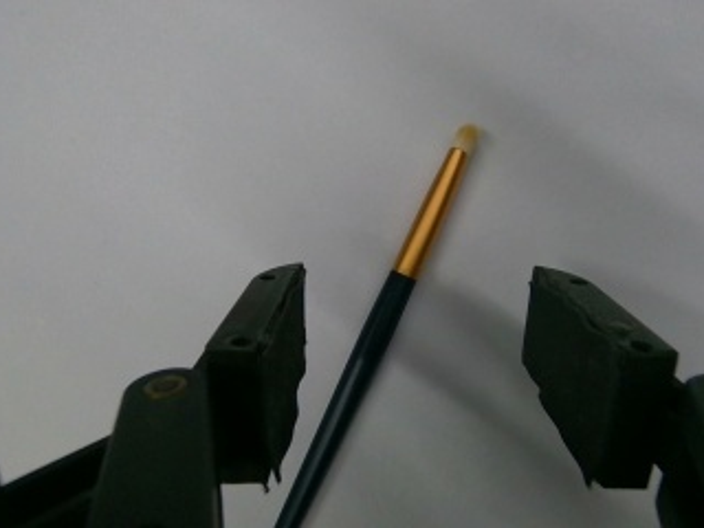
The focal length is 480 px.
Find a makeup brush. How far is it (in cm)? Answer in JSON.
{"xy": [390, 302], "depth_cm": 13.0}
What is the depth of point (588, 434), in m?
0.07
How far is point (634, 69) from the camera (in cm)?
12.3
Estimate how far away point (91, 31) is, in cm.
15.4
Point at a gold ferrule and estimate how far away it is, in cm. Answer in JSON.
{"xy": [432, 214], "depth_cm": 12.9}
